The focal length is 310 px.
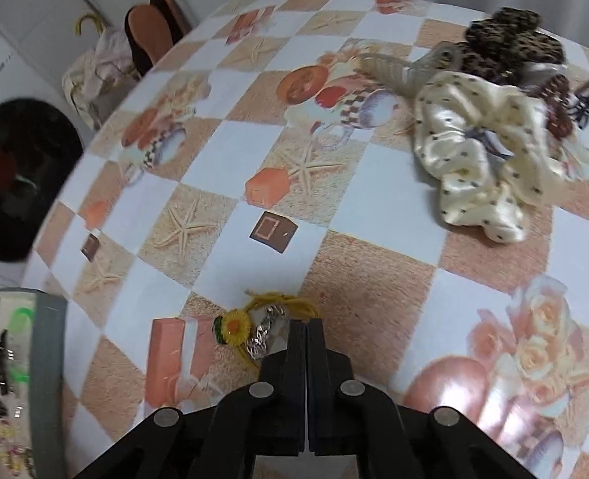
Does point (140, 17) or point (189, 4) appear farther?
point (189, 4)

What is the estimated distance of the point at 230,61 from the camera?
283mm

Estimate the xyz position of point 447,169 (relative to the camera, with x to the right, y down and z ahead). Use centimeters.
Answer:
(7.8, -3.6, 14.0)

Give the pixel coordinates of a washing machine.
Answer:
(8,182)

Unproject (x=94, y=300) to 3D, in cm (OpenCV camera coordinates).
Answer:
(-16.4, 4.8, 20.7)

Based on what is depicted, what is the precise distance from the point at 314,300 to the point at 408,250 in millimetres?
57

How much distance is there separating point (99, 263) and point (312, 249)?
0.18m

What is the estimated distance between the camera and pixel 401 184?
171 millimetres

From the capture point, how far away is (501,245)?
0.14 metres

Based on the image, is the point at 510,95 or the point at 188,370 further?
the point at 188,370

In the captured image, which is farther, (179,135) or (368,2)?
(368,2)

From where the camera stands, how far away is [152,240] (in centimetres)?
21.1

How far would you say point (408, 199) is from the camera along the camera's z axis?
0.17 m

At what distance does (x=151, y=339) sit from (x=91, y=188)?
191 mm

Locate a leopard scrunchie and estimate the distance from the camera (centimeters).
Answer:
(508, 38), 14.2 centimeters

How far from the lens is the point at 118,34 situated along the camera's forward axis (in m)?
0.61

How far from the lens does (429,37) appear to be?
0.22m

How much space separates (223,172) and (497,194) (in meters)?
0.18

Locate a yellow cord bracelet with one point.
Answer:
(261,323)

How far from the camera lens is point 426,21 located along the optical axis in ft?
0.78

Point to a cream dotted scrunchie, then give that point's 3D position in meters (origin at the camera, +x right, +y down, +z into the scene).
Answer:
(479, 152), at (0.089, -0.043, 0.124)
